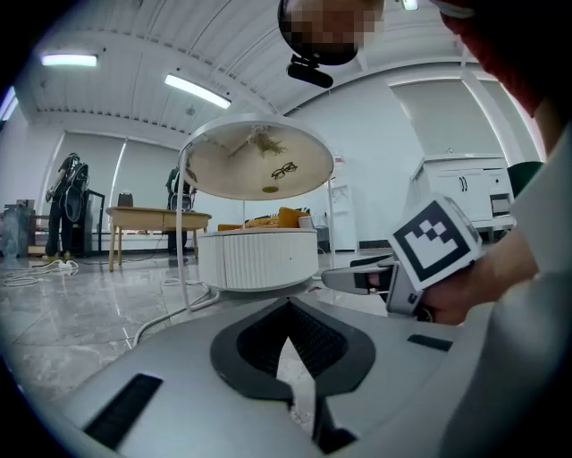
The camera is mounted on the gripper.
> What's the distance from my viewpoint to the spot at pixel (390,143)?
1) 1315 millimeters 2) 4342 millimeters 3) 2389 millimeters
1
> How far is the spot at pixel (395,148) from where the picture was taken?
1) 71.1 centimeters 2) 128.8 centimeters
2
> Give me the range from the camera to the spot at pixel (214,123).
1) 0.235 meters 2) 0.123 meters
1
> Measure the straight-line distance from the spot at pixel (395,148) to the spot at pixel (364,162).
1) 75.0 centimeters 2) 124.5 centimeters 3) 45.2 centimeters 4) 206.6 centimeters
3
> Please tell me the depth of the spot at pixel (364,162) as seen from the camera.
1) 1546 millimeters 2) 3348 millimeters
1
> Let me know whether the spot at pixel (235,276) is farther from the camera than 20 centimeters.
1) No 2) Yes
2
